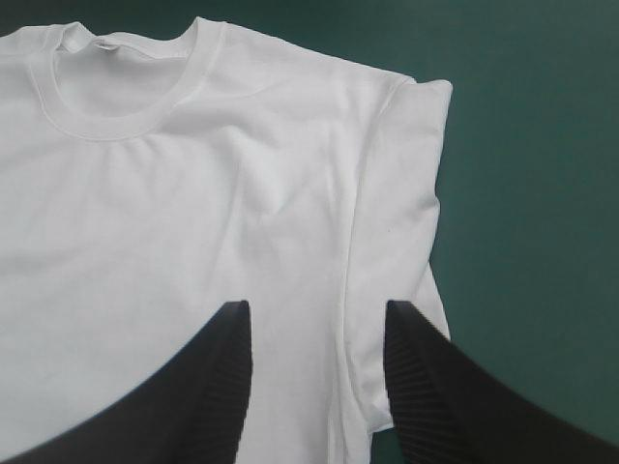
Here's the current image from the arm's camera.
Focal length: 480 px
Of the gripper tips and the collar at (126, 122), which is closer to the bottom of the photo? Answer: the gripper tips
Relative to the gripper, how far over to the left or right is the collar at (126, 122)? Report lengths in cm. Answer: left by 15.0 centimeters
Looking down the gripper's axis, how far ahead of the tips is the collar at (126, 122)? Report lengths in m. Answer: 0.287 meters
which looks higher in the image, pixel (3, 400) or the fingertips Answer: the fingertips
